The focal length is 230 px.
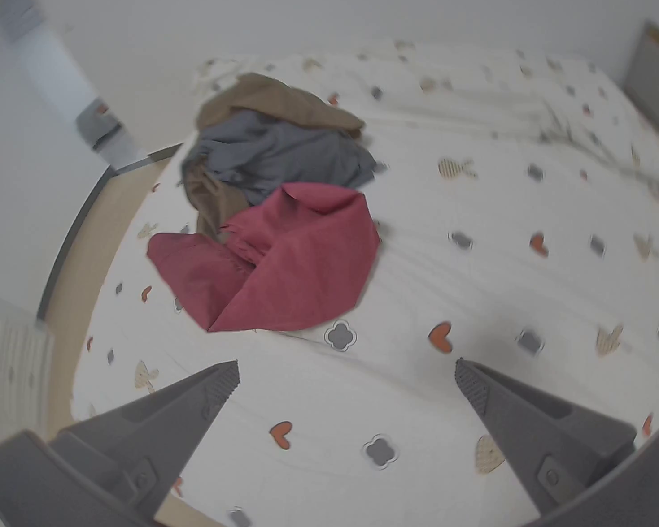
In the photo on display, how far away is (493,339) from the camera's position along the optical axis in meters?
0.274

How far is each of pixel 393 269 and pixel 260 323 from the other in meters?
0.213

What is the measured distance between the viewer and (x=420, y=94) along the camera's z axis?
0.469 metres

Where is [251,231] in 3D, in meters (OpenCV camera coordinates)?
(-0.104, -0.042, 0.300)

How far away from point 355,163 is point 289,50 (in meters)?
0.809

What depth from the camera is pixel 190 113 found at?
3.716 feet

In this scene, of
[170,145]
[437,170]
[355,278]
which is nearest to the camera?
[355,278]

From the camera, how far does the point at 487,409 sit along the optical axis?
6.6cm

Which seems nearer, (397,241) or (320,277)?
(320,277)

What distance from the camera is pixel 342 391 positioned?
0.301m

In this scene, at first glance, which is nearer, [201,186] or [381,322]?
[381,322]

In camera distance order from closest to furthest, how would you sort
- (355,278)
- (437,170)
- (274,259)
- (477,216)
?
(274,259), (355,278), (477,216), (437,170)

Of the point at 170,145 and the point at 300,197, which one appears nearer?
the point at 300,197

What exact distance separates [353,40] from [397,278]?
3.152 ft

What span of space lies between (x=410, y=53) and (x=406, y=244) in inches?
29.10

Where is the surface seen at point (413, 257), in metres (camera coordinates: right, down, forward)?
(0.134, -0.010, 0.358)

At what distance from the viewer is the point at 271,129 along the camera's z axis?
0.334 metres

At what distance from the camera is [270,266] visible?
0.838 feet

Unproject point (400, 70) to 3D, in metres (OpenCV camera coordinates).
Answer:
(0.192, -0.532, 0.501)

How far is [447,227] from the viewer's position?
1.195ft

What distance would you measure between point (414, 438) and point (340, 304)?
0.208 m

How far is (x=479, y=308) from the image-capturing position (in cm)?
29.7

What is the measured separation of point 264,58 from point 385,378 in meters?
1.096
